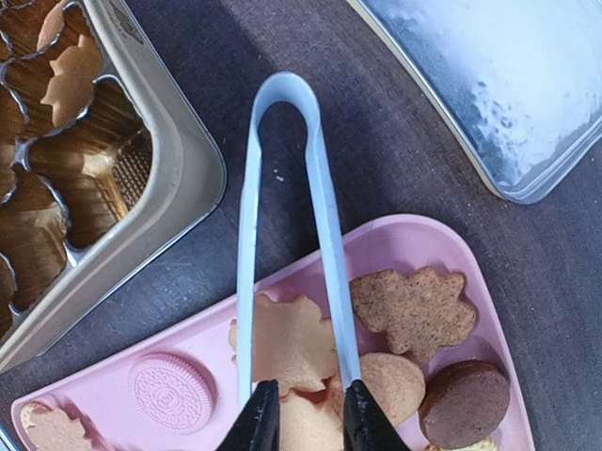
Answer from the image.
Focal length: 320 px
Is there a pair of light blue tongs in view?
Yes, a pair of light blue tongs is in view.
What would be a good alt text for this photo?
A gripper above a pink tray of cookies, with tongs reaching over it and a metal container to the left.
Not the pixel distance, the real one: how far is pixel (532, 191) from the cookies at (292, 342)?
I'd say 12.3 cm.
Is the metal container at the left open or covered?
Open, with no lid on
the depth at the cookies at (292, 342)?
I'd estimate 11.5 cm.
